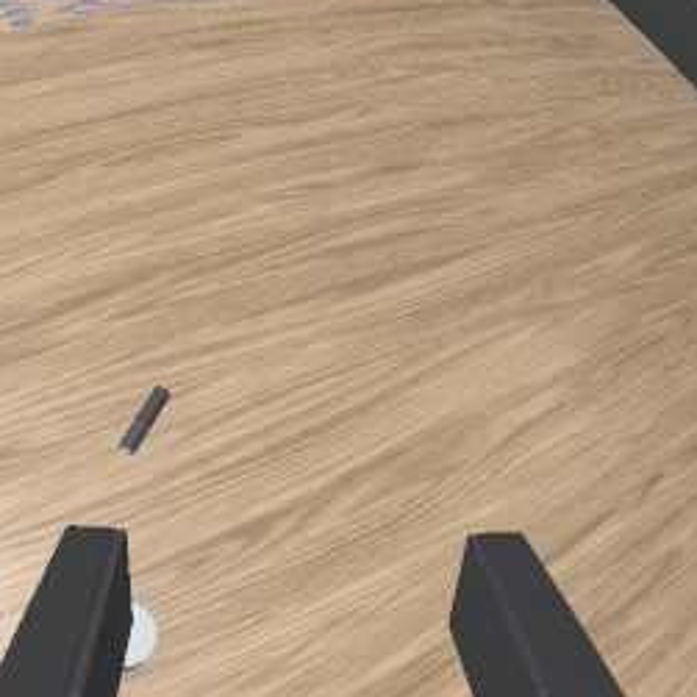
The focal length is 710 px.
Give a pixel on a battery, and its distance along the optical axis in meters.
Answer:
(145, 420), 0.395 meters

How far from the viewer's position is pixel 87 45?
1.808 ft

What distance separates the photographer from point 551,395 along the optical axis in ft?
1.69

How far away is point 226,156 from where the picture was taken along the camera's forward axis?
0.53 metres

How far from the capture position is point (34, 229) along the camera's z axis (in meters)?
0.45

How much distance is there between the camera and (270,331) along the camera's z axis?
0.46m

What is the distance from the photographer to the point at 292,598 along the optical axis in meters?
0.38

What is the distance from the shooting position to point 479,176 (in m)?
0.61

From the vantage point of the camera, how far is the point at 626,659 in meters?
0.43
